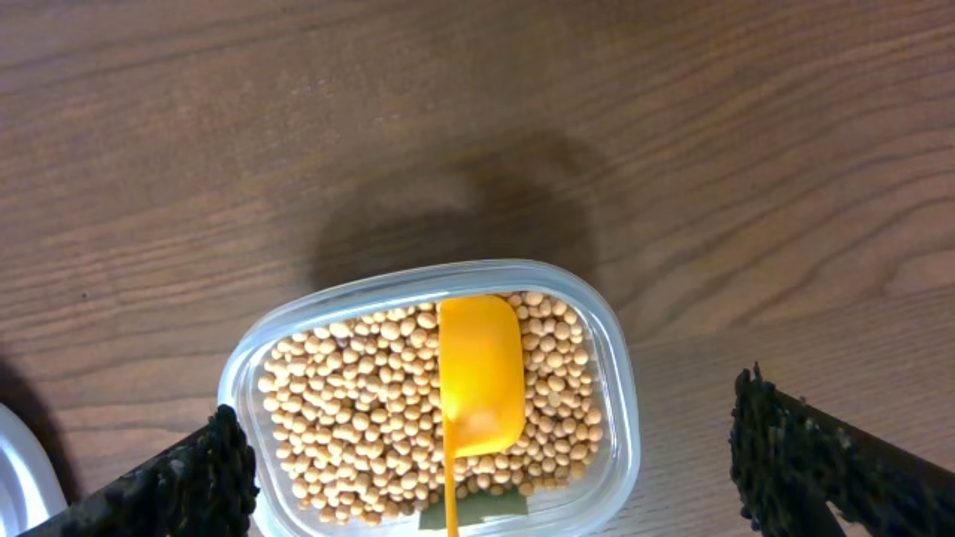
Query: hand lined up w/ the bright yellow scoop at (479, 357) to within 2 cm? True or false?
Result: False.
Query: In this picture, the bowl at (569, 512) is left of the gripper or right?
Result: Right.
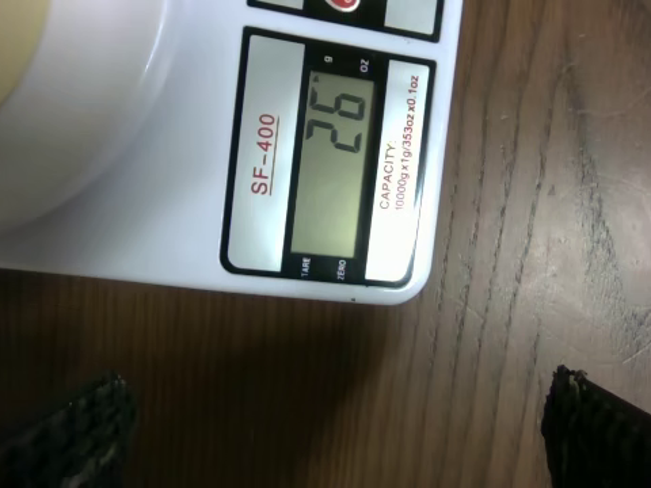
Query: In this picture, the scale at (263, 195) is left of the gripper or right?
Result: Left.
